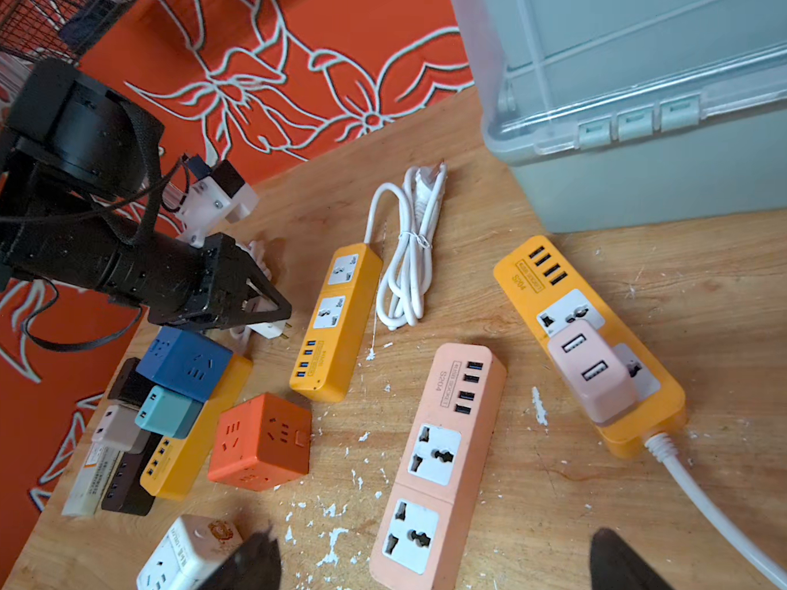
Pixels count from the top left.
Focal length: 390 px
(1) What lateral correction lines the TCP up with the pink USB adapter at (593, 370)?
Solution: right: 3.1 inches
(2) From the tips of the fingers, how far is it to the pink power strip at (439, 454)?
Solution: 6.8 inches
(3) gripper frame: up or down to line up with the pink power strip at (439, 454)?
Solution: down
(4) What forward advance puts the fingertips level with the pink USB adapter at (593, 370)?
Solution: 4.0 inches
